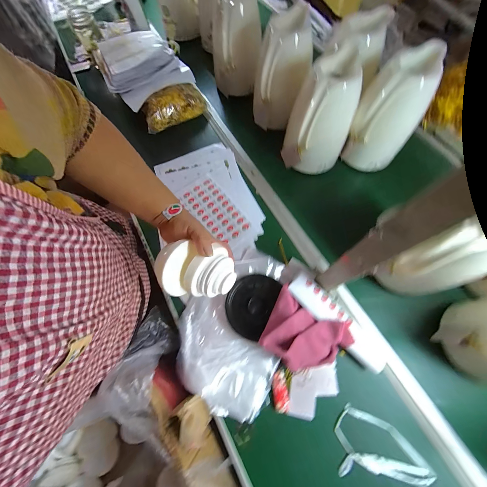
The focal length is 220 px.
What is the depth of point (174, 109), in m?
0.640
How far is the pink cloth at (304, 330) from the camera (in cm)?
43.8
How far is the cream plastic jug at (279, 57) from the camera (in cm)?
60.2
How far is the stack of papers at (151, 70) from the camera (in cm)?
67.9
